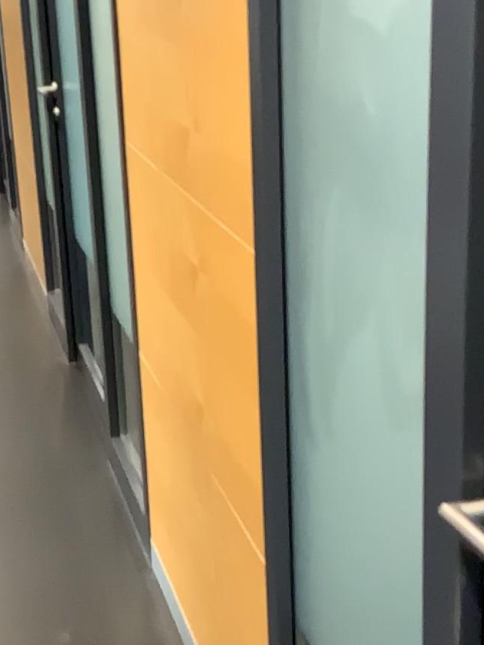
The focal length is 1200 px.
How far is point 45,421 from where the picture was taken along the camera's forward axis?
3.84 metres

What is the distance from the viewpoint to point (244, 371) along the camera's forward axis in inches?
73.3

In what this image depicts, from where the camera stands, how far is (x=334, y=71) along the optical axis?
1.38 meters

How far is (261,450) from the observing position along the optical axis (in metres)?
1.84

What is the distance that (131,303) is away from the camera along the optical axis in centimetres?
267

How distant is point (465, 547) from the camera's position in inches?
44.3

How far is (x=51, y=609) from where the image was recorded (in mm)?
2780

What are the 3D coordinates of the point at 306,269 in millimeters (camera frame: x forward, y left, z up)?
(1573, -83, 69)

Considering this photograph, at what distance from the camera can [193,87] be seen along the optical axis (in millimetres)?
1956

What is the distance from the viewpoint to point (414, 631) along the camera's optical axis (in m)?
1.31

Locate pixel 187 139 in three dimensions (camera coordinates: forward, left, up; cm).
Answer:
(204, 9, 31)

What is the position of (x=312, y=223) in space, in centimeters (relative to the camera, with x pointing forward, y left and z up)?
(153, -9, 12)
